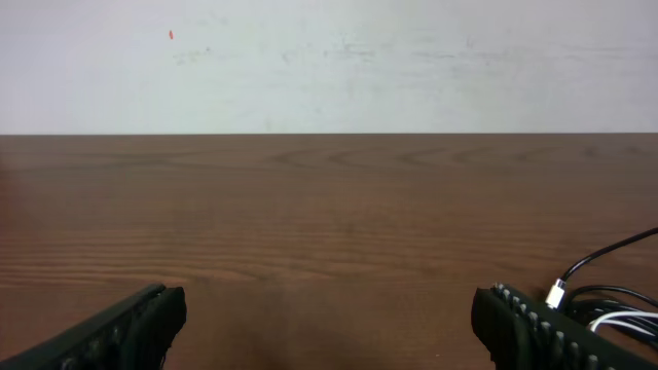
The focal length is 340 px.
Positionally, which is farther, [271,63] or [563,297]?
[271,63]

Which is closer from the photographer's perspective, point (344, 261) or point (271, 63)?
point (344, 261)

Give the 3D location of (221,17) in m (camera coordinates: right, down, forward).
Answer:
(-0.171, -0.260, 0.514)

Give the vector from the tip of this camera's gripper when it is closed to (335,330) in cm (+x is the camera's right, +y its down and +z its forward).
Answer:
(0.4, 8.5, 17.8)

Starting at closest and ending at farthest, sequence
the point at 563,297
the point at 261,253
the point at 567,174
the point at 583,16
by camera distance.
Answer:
the point at 563,297 < the point at 261,253 < the point at 567,174 < the point at 583,16

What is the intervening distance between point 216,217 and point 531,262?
35.2 cm

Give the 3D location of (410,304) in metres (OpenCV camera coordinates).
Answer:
(0.070, 0.106, 0.297)

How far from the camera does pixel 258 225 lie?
15.21 inches

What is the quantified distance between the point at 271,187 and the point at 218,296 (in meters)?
0.188

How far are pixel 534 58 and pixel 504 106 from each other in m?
0.092

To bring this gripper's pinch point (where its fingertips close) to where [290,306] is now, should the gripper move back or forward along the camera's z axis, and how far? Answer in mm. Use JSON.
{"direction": "forward", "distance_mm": 197}

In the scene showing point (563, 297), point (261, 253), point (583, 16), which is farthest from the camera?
point (583, 16)

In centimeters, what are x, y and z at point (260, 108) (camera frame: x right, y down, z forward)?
(-12.6, -13.7, 59.1)

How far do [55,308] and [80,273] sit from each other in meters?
0.040

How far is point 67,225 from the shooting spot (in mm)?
377

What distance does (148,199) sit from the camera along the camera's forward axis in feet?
1.390

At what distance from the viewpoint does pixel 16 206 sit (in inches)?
15.98

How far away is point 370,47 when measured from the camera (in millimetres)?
552

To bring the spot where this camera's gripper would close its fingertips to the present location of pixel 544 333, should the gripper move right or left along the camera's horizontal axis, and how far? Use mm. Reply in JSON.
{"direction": "right", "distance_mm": 44}

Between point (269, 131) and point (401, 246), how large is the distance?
0.356m

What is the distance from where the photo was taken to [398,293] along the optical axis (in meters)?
0.308

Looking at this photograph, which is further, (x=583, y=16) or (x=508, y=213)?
(x=583, y=16)

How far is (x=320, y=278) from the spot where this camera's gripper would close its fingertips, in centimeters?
23.2

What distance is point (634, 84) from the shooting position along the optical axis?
24.40 inches

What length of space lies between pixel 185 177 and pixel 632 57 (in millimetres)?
788

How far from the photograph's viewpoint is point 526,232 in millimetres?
388

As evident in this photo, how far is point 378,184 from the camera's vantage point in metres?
0.471
